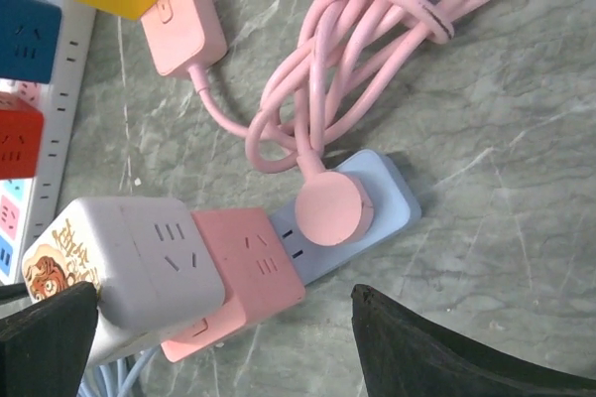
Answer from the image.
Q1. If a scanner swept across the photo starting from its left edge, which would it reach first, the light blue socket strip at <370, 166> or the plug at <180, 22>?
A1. the plug

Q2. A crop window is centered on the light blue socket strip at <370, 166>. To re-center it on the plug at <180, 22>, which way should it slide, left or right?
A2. left

